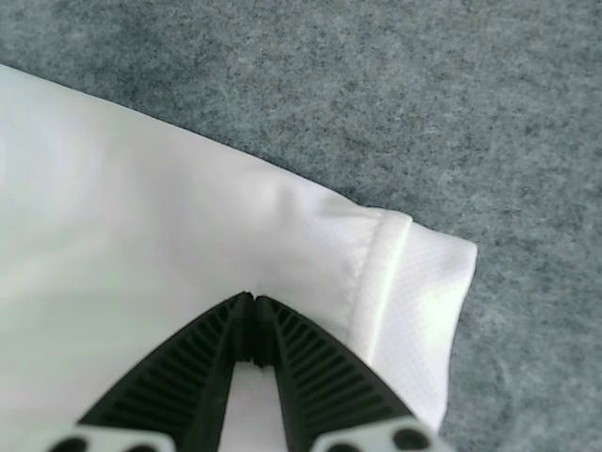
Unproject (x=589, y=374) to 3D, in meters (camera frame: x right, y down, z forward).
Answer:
(0.091, 0.047, 0.133)

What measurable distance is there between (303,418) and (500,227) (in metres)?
0.10

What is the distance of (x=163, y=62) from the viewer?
167mm

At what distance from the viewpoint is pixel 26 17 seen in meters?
0.17

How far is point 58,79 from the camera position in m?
0.17

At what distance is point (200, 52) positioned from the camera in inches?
6.57

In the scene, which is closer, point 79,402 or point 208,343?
point 208,343

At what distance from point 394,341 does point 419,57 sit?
10.5cm

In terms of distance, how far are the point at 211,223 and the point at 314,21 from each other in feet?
0.30

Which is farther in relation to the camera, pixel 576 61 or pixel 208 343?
pixel 576 61

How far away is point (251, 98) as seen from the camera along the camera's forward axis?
0.16m

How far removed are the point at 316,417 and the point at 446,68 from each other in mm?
132

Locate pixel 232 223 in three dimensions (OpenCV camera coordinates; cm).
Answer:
(-2.0, 0.0, 13.4)

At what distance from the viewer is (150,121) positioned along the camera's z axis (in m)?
0.14

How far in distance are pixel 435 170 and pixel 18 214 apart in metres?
0.14

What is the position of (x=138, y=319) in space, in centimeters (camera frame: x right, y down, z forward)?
(-4.9, 3.0, 13.3)

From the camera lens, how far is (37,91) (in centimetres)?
14.9

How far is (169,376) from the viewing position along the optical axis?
0.09 meters

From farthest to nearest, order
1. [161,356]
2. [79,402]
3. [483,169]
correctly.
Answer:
[483,169] → [79,402] → [161,356]

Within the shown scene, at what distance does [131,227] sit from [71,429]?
0.08 metres

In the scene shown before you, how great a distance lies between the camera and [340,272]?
0.407 feet

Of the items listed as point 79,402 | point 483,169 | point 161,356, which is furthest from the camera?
point 483,169

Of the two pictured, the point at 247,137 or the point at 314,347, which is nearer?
the point at 314,347
